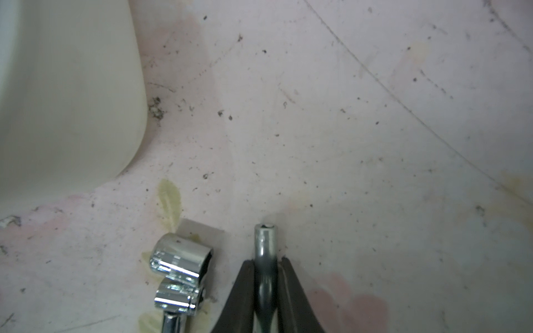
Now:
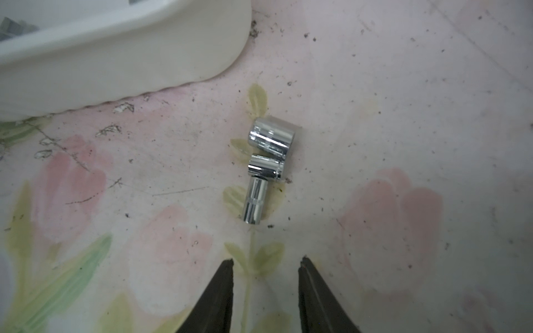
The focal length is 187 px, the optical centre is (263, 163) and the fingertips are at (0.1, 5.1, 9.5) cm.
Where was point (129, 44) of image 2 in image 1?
out of view
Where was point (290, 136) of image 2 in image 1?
[202, 258]
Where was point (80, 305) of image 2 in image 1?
out of view
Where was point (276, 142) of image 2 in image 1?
[183, 269]
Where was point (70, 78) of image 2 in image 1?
out of view
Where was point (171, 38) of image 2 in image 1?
out of view
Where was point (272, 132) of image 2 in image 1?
[179, 256]
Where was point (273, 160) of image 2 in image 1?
[184, 290]
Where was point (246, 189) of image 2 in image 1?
[161, 320]
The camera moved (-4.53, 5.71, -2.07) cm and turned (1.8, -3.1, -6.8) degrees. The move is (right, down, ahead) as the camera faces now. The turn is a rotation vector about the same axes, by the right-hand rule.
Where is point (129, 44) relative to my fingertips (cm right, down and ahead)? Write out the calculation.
Match in image 1: out of view, so can't triangulate
Depth ≈ 8.1 cm
Right of the camera ≈ -5.8 cm
Down from the camera ≈ -4.8 cm
From the fingertips = (right, down, depth) − fingertips = (-5.8, -4.8, 8.1) − (0.1, 5.1, 9.5) = (-5.9, -9.9, -1.4) cm
If I closed now, would that point be between the fingertips? no
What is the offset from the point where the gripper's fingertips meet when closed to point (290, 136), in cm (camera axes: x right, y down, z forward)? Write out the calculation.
Match in image 1: (202, 258)
Lens distortion: small
Without the rotation = (202, 258) rotated by (-1.8, 3.1, 6.8) degrees = (201, 256)
Disparity in y = 256 − 136 = 120 px
Pixels from centre = 256 − 163 = 93 px
Depth = (focal length × move down − pixels from centre × move ahead) / disparity = (187 × 5.71 − 93 × (-2.07)) / 120 = (1067.77 − (-192.51)) / 120 = 1260.28 / 120 = 10.5 cm
Right of the camera = (x − centre x) × depth / focal length = (290 − 263) × 10.5 / 187 = 1.5 cm
Down from the camera = (y − centre y) × depth / focal length = (136 − 163) × 10.5 / 187 = -1.5 cm
From the fingertips = (right, down, depth) − fingertips = (1.5, -1.5, 10.5) − (0.1, 5.1, 9.5) = (1.4, -6.6, 1.0) cm
If I closed now, would that point be between the fingertips? no
